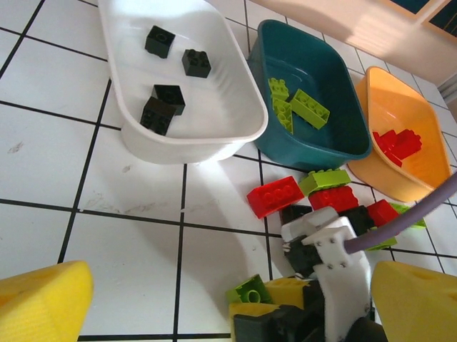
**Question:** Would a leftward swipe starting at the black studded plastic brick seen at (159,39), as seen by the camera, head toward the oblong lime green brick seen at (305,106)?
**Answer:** no

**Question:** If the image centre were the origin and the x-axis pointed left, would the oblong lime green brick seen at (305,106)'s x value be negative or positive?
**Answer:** negative

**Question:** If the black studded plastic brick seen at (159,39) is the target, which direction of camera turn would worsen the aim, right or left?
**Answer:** right

